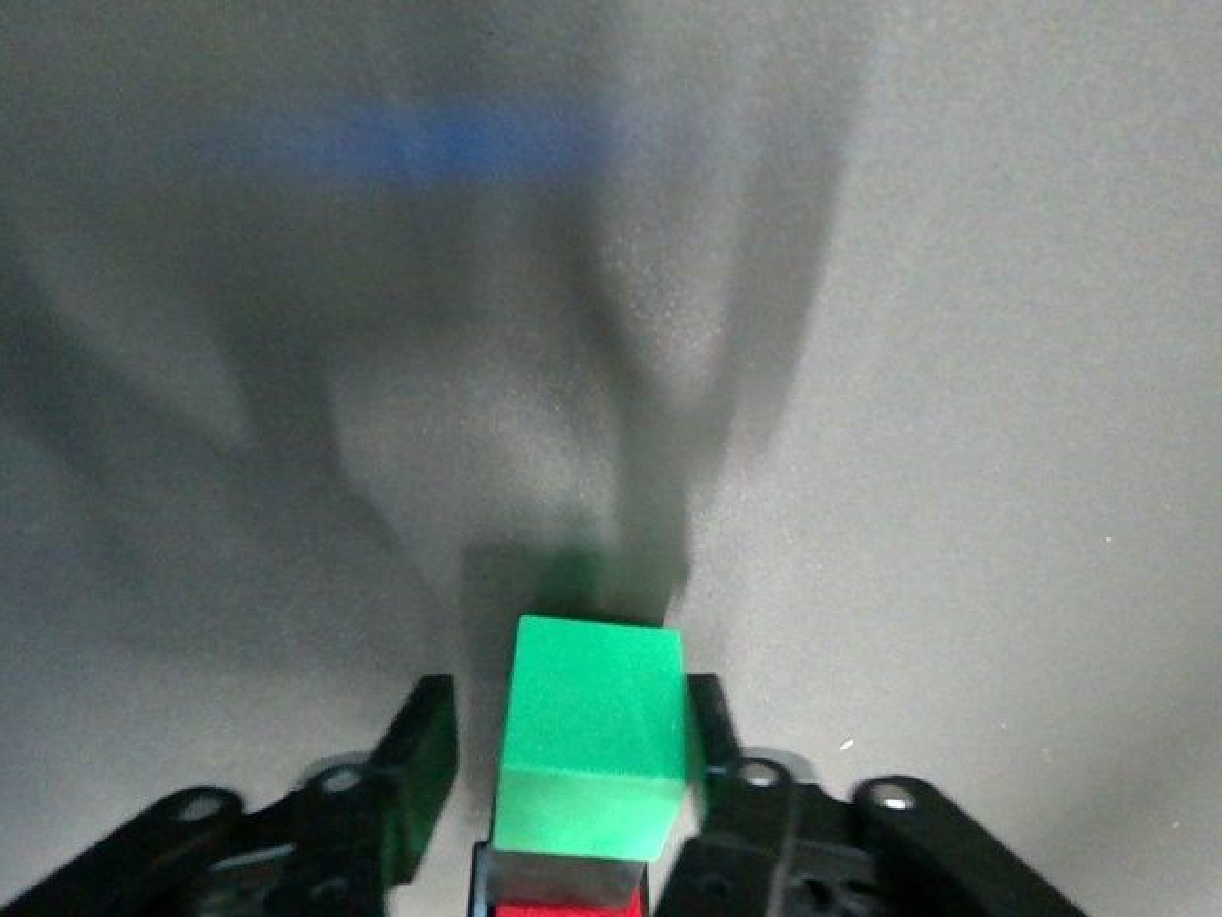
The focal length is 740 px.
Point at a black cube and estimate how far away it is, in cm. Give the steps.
Location: (566, 877)
Edges: (487, 875), (636, 888)
Size in the image = sqrt((636 - 487)^2 + (888 - 875)^2) = 150 px
True size: about 3.1 cm
Depth = focal length * true size / size in the image = 740 * 3.1 / 150 = 15.3 cm
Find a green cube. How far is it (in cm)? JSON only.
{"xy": [594, 726], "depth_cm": 13.6}
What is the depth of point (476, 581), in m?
0.154
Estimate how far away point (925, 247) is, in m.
0.115
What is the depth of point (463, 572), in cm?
15.2
